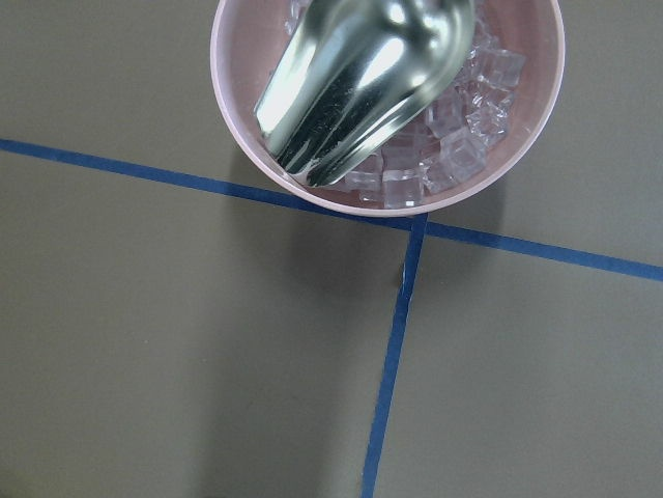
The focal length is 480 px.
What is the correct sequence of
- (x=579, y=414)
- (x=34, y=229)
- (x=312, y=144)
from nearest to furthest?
(x=312, y=144) < (x=579, y=414) < (x=34, y=229)

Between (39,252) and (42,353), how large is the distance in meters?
0.077

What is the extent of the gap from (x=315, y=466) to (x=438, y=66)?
0.275 metres

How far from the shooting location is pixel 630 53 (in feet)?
1.182

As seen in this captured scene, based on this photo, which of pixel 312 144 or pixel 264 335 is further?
pixel 264 335

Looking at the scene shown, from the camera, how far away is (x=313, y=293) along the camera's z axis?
1.155ft

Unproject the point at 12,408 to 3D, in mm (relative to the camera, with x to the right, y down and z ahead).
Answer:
(-238, 120, 355)

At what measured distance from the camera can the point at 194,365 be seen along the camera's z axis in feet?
1.151

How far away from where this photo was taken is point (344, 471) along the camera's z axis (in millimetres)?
335

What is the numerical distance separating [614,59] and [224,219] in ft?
1.046

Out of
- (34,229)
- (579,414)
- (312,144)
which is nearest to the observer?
(312,144)

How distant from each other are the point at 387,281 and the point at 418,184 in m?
0.079

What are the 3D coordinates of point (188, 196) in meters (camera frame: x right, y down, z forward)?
(-0.111, -0.039, 0.368)

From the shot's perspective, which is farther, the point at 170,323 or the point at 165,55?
the point at 165,55

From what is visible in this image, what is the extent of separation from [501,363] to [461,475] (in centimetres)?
8.2

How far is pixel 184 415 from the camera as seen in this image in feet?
1.137

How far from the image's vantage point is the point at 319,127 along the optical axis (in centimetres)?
29.6

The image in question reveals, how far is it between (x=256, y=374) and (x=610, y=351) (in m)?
0.251

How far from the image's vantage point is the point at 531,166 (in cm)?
35.4

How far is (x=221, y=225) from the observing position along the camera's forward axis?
36.3cm

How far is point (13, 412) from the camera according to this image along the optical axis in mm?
354

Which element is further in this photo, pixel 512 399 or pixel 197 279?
pixel 197 279

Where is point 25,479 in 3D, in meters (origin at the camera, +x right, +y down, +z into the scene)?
(-0.224, 0.170, 0.347)
